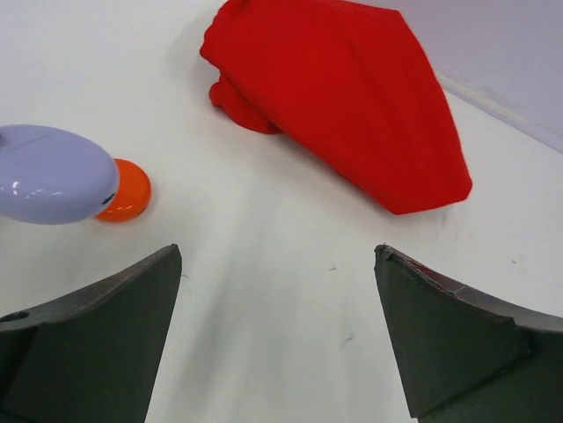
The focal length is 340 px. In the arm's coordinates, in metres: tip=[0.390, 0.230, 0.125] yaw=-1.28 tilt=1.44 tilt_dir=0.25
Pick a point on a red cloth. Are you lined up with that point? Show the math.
Red cloth: pixel (335, 74)
Spot straight below the gripper: (223, 316)
Offset right in the image ≈ 0.069 m
Offset up in the image ≈ 0.204 m
Image right, in the arm's axes = (cos(yaw), sin(yaw)) = (cos(-1.28), sin(-1.28)) = (0.287, -0.958)
Image up, in the arm's axes = (-sin(yaw), cos(yaw)) = (0.958, 0.287)
Move = offset right × image right + offset up × image up = 0.069 × (0.287, -0.958) + 0.204 × (0.958, 0.287) = (0.215, -0.008) m
Goal = tip + move = (0.390, 0.230) + (0.215, -0.008) = (0.605, 0.222) m
Length of the move = √(0.215² + (-0.008)²) = 0.215 m
Lined up (within 0.02 m)? 0.215 ≥ 0.02, so no
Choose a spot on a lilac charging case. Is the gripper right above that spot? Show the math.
Lilac charging case: pixel (59, 178)
Spot straight below the gripper: (223, 316)
Offset right in the image ≈ -0.084 m
Offset up in the image ≈ 0.008 m
Image right, in the arm's axes = (cos(yaw), sin(yaw)) = (cos(-1.28), sin(-1.28)) = (0.287, -0.958)
Image up, in the arm's axes = (-sin(yaw), cos(yaw)) = (0.958, 0.287)
Move = offset right × image right + offset up × image up = -0.084 × (0.287, -0.958) + 0.008 × (0.958, 0.287) = (-0.016, 0.083) m
Goal = tip + move = (0.390, 0.230) + (-0.016, 0.083) = (0.374, 0.313) m
Length of the move = √((-0.016)² + 0.083²) = 0.085 m
Lined up (within 0.02 m)? 0.085 ≥ 0.02, so no
